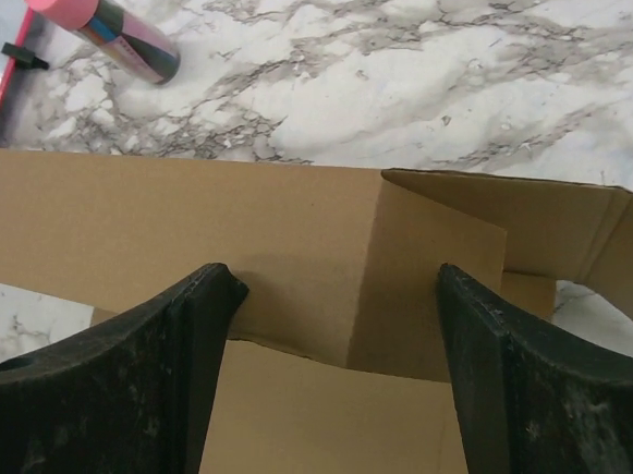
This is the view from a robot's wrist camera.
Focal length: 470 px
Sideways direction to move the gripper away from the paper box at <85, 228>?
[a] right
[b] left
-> [a]
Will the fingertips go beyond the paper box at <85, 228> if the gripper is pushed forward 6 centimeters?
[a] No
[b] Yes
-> [b]
